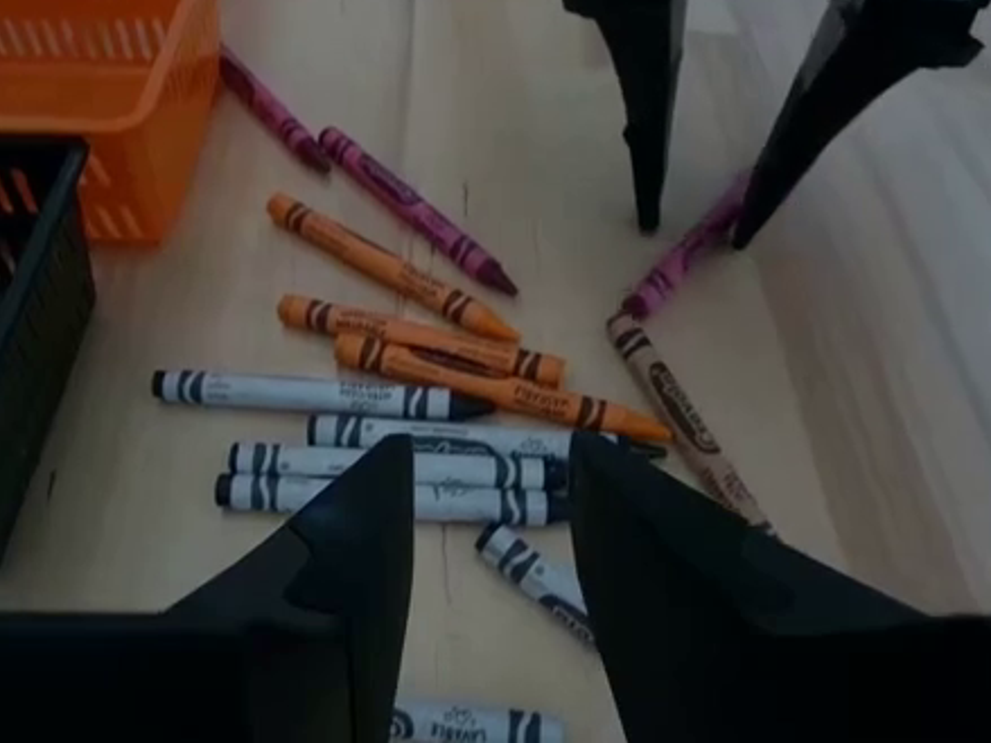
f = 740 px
sideways offset of the grey-white crayon at (247,493) from fingertips: left by 0.05m
the grey-white crayon at (247,493) depth from viewpoint: 0.18m
the grey-white crayon at (247,493) up/down offset (gripper frame): down by 0.04m
